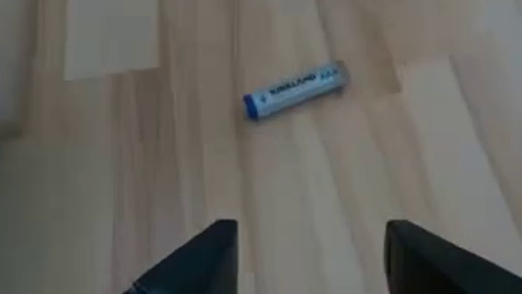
Operator: Is the gripper going to be short of the small battery at (x=320, y=81) even after moving 6 cm in the direction it points? Reply YES or NO.
Robot: YES
Operator: Would a move to the left bring the gripper in line with the small battery at (x=320, y=81)? Reply YES or NO.
Robot: NO
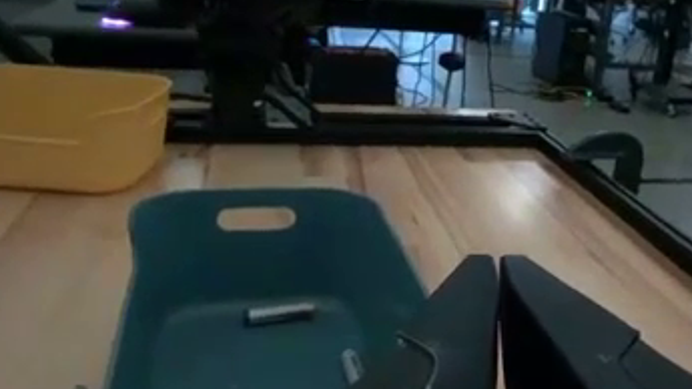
Operator: Is the gripper going to be short of the blue tray at (x=203, y=365) even after moving 30 cm in the direction it points? Reply YES or NO.
Robot: NO
Operator: Would a move to the left bring the gripper in line with the blue tray at (x=203, y=365)? Reply YES or NO.
Robot: YES
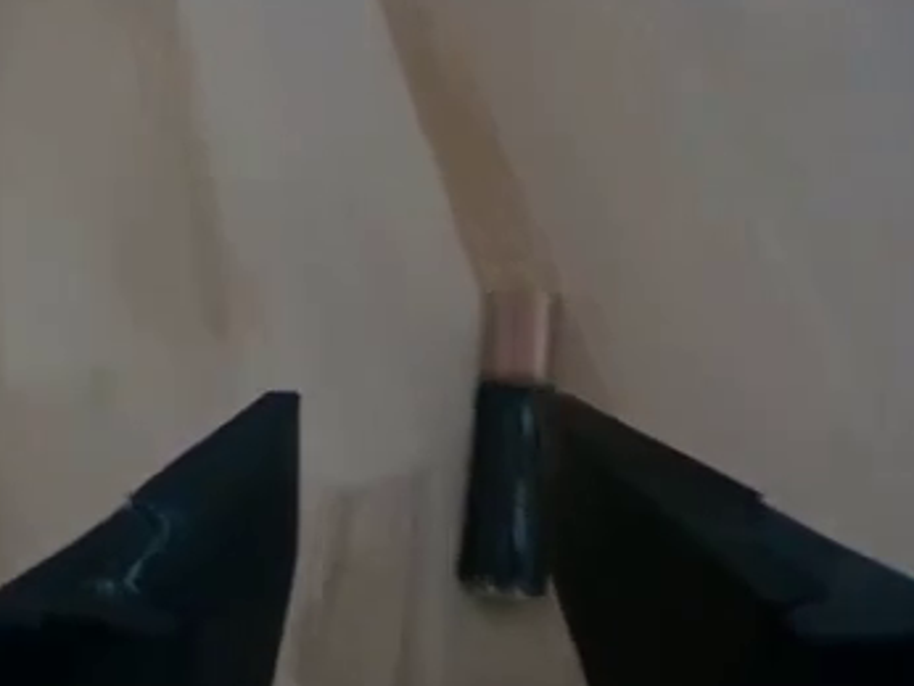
Operator: Is the gripper going to be short of the copper-topped battery at (x=519, y=310) even after moving 11 cm in the direction it points? Reply YES or NO.
Robot: NO
Operator: Would a move to the left bring the gripper in line with the copper-topped battery at (x=519, y=310)? Reply YES or NO.
Robot: NO
